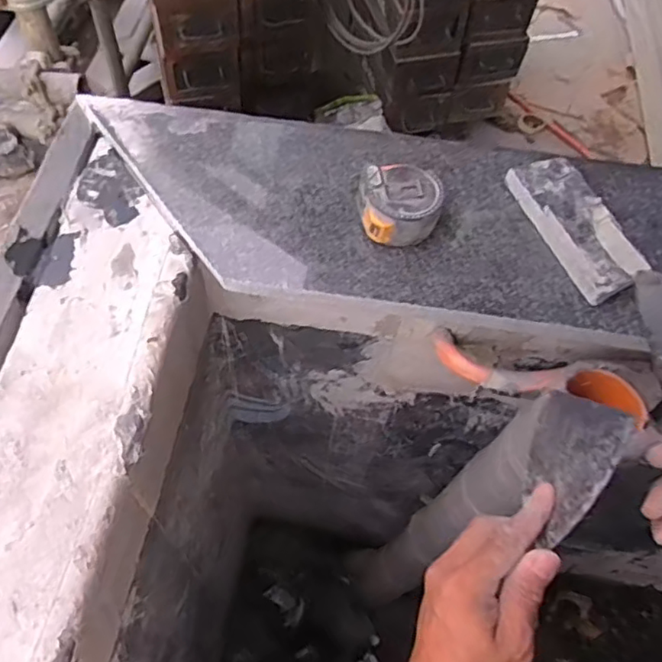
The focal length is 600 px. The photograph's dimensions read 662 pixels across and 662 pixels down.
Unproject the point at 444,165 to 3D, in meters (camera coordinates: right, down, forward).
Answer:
(0.110, -0.162, 0.604)

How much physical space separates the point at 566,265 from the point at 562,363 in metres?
0.155

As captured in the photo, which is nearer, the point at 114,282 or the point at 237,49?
the point at 114,282

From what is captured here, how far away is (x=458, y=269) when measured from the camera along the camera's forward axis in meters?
0.543

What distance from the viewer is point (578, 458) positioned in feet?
1.190

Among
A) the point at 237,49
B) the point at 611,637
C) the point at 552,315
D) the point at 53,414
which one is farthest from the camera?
the point at 237,49

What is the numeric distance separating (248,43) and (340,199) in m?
1.362

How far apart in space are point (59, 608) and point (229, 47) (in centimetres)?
164.5

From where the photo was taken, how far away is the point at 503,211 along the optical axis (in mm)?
584

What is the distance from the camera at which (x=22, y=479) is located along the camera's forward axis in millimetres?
442

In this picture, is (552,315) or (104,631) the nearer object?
(104,631)

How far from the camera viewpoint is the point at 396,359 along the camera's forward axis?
70.4 cm

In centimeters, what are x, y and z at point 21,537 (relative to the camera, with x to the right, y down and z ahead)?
(-22.6, 15.1, 42.0)

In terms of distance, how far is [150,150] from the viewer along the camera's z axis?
600 mm

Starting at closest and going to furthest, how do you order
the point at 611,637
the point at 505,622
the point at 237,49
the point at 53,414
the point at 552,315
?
the point at 505,622 → the point at 53,414 → the point at 552,315 → the point at 611,637 → the point at 237,49

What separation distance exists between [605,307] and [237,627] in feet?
3.279

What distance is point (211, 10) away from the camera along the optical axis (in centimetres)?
161.5

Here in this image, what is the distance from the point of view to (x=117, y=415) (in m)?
0.475

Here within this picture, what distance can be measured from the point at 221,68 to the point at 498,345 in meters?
1.422

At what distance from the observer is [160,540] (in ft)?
1.951

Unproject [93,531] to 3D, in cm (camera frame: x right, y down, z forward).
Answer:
(-17.5, 14.8, 42.6)

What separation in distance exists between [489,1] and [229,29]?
820mm

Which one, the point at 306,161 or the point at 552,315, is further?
the point at 306,161
